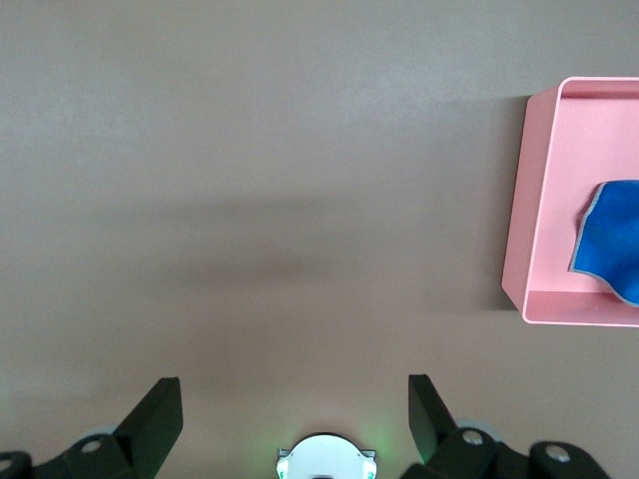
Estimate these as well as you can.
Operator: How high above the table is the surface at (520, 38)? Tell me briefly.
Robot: Its height is 0.000 m.
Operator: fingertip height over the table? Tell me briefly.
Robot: I'd estimate 0.462 m.
